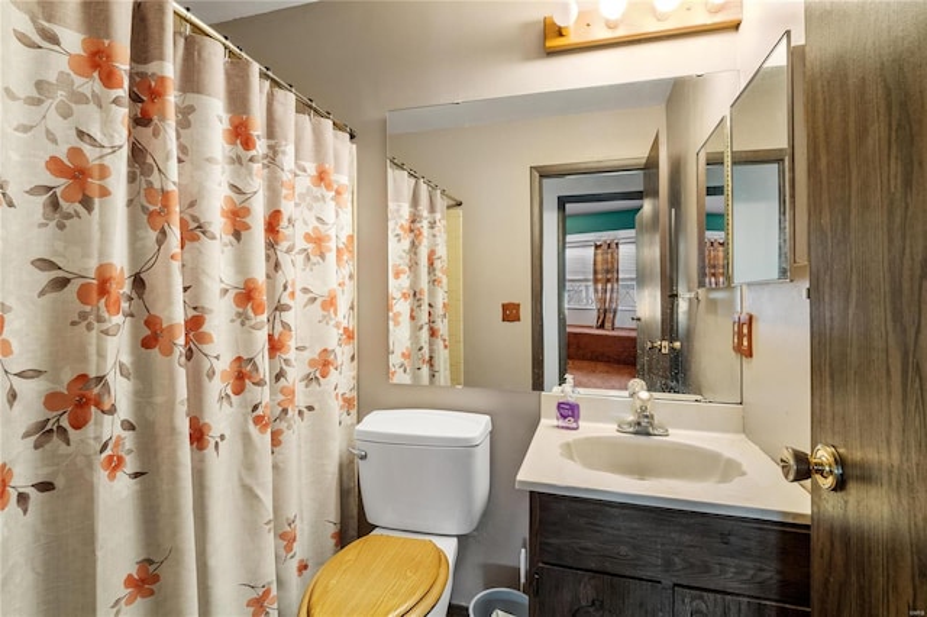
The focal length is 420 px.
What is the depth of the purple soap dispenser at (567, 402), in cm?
143.4
